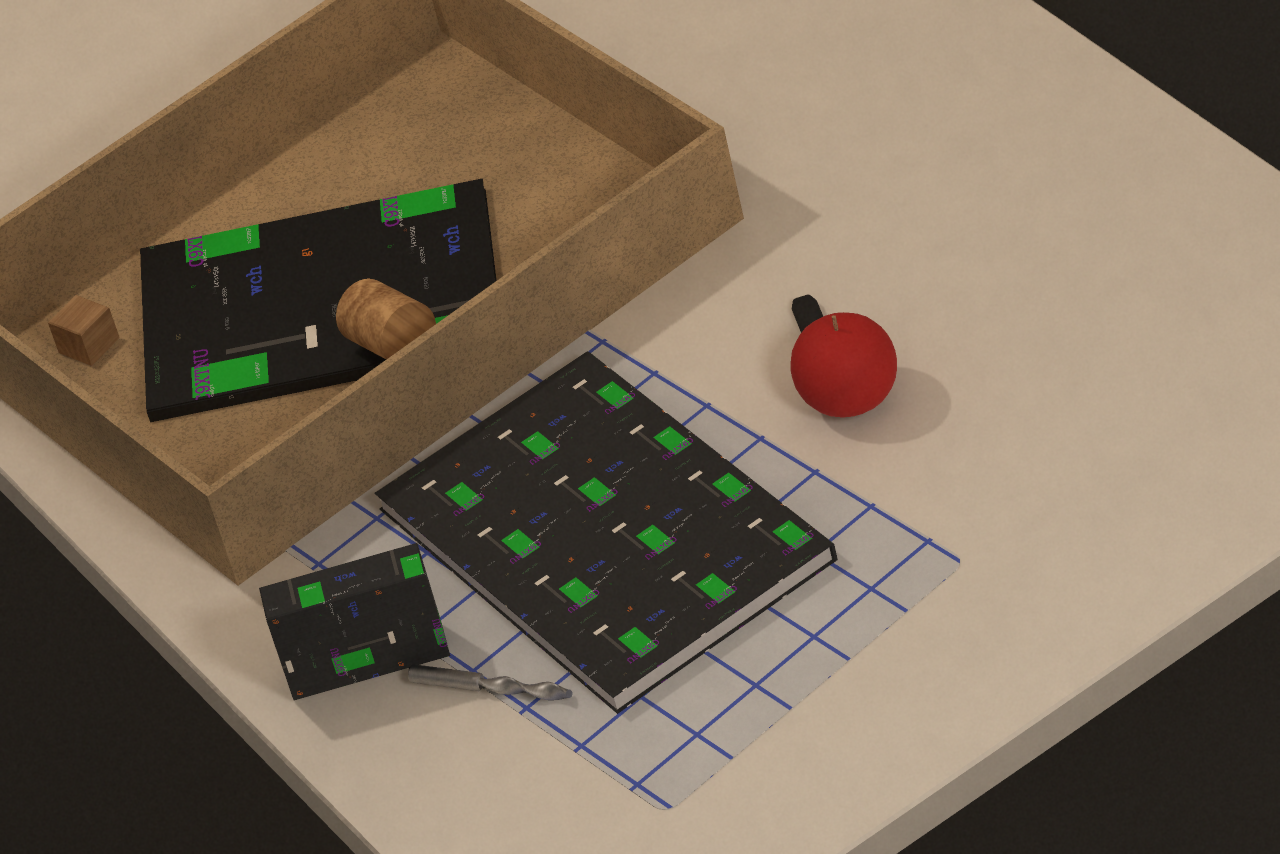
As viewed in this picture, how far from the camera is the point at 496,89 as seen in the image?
3.098 meters

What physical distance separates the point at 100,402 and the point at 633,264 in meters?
0.334

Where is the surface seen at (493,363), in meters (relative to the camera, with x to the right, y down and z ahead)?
(-0.087, -0.038, 2.881)

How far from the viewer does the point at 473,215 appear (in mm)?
3000

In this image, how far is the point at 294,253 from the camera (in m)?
3.005

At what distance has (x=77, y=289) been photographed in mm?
3032

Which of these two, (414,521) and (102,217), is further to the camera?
(102,217)

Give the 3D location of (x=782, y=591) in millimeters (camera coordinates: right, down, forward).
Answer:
(81, 93, 2736)

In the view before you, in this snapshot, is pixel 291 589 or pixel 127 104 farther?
pixel 127 104

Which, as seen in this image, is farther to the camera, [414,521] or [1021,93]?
[1021,93]

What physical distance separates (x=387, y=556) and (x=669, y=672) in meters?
0.171

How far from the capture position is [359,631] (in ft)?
8.927

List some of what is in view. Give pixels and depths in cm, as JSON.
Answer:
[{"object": "book", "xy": [605, 530], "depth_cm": 277.9}]

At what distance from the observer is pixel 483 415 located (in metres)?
2.887

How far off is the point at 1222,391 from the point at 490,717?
1.525ft

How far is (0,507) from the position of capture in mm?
3890

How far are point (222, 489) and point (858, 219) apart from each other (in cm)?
44.3

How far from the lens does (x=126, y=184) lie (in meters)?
3.030
